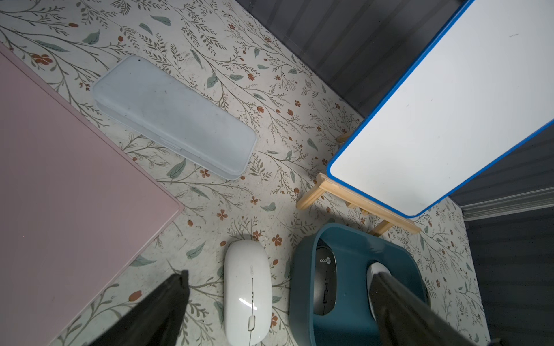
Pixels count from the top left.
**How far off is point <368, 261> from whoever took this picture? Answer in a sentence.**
The range from the camera to point <368, 261> is 378 mm.

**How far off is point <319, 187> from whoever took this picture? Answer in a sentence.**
The range from the camera to point <319, 187> is 281 mm.

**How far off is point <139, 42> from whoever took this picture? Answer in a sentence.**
The range from the camera to point <139, 42> is 306 mm.

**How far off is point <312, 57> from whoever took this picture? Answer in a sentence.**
The range from the camera to point <312, 57> is 545 mm.

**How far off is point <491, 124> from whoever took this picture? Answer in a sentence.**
The range from the camera to point <491, 124> is 246 mm.

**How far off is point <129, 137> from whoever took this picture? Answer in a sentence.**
The range from the camera to point <129, 137> is 252 mm.

